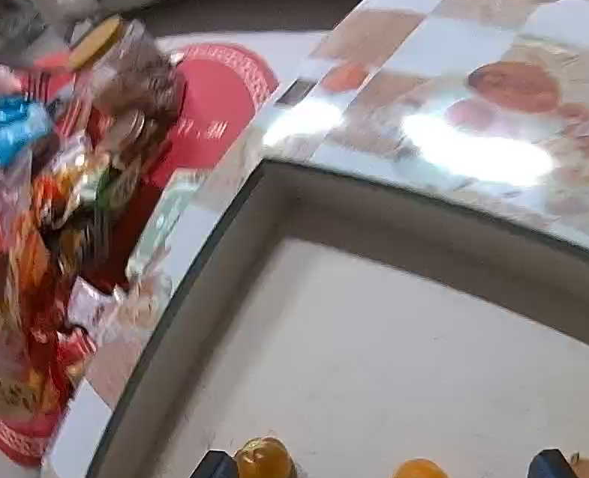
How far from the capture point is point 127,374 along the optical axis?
0.24m

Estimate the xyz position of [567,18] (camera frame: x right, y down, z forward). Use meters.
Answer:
(0.162, -0.154, 0.236)

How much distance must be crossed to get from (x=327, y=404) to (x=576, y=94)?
0.20 metres

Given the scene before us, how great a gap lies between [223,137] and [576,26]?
0.48 meters

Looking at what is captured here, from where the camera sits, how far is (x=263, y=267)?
0.750 feet

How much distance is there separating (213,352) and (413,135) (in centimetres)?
14.8

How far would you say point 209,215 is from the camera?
0.882 ft

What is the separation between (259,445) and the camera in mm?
164

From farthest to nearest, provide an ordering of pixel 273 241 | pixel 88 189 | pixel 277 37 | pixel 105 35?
pixel 277 37 → pixel 105 35 → pixel 88 189 → pixel 273 241

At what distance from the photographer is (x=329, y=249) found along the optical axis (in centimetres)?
21.7

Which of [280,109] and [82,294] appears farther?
[82,294]

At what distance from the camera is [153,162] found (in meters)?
0.65

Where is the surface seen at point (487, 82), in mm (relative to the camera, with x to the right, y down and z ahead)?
(101, -92, 232)

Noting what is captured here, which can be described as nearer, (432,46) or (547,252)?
(547,252)

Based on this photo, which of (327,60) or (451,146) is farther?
(327,60)

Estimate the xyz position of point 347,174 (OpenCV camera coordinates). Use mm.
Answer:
(21, -28, 193)

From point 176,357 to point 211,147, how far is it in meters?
0.46

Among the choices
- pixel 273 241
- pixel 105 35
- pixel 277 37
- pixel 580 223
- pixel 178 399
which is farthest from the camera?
pixel 277 37

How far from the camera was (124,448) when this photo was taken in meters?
0.19

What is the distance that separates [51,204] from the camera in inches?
22.65

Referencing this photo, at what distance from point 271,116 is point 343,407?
0.19 m

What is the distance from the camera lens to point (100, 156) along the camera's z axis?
639 mm

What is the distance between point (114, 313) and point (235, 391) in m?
0.33
